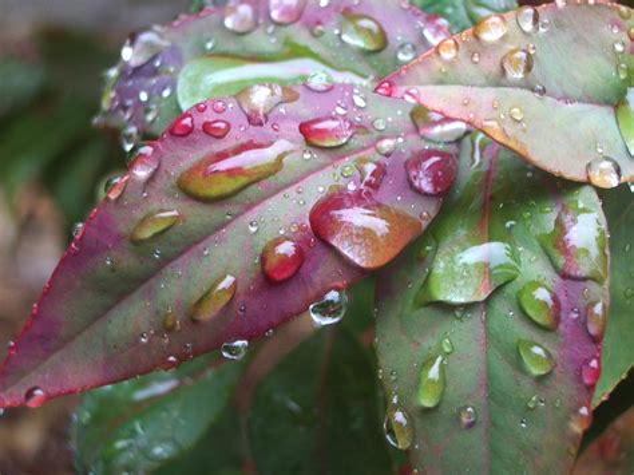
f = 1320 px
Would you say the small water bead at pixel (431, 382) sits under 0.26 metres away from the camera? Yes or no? yes
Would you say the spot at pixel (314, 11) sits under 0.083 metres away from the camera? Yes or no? no
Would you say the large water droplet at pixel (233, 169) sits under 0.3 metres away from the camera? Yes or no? yes
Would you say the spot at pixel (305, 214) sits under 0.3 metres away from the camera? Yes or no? yes
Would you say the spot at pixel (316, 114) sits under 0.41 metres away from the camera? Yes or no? yes
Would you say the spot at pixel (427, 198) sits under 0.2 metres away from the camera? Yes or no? yes
